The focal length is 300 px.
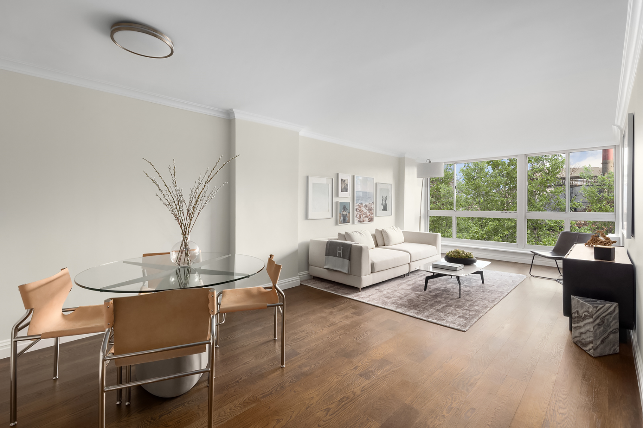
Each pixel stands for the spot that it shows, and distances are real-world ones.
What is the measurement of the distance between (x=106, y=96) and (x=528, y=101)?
4535mm

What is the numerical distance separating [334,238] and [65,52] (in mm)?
4197

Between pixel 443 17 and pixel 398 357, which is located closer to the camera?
pixel 443 17

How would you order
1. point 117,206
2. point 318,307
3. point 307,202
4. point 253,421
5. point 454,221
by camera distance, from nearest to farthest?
point 253,421 → point 117,206 → point 318,307 → point 307,202 → point 454,221

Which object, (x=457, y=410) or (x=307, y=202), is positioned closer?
(x=457, y=410)

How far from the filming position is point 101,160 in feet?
9.67

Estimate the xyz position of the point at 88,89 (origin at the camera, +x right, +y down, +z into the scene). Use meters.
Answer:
(-2.23, -1.20, 2.87)

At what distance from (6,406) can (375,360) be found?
2478 millimetres

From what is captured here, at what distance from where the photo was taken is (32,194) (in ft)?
8.57

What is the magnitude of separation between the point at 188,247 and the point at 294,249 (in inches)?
92.6

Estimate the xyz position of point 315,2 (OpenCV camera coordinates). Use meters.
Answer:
(-0.03, -1.25, 1.77)

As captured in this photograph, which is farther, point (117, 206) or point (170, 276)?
point (117, 206)

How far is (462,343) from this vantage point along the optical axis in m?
2.75

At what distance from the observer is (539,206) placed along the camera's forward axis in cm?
646

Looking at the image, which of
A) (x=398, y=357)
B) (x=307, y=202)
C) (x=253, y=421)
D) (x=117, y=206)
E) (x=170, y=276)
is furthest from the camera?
(x=307, y=202)

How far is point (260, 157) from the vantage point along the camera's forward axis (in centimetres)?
412

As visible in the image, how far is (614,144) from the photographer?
18.2 feet

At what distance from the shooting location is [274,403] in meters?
1.92

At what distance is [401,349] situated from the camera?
2652 millimetres

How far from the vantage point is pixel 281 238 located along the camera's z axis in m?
4.40

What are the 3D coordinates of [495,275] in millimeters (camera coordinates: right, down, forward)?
(3044, 1075, 5230)

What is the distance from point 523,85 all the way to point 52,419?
4.54 meters

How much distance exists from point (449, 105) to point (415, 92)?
2.24 feet
